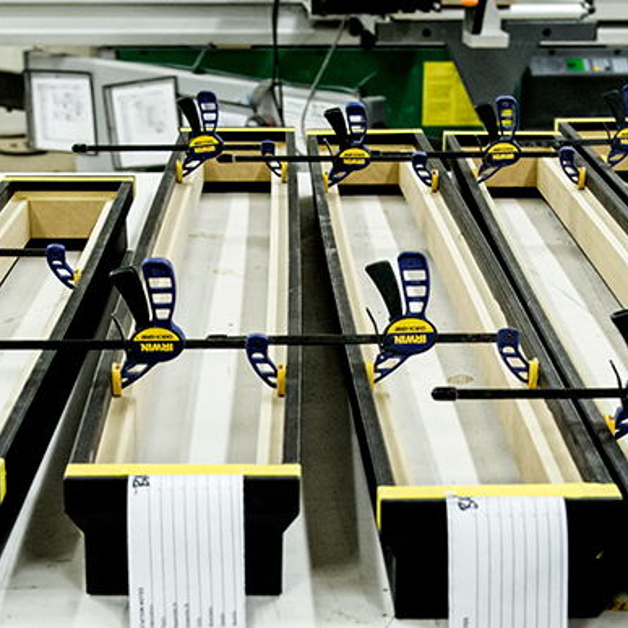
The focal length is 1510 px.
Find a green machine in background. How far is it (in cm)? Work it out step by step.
Position in the image: (348, 70)
Edges: (117, 51), (464, 96)
Size in the image = √((464 - 117)² + (96 - 51)²) = 350 px
Physical size ≈ 88.5 cm
Depth = focal length · physical size / size in the image = 1510 · 88.5 / 350 = 381.8 cm
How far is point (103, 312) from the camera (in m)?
2.229
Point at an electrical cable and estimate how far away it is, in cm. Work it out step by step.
Position in the image: (322, 73)
Edges: (302, 135), (344, 18)
Size in the image = √((344 - 302)² + (135 - 18)²) = 124 px
Physical size ≈ 29.4 cm
Depth = focal length · physical size / size in the image = 1510 · 29.4 / 124 = 358.0 cm
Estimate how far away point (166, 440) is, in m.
1.898
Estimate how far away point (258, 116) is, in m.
3.643
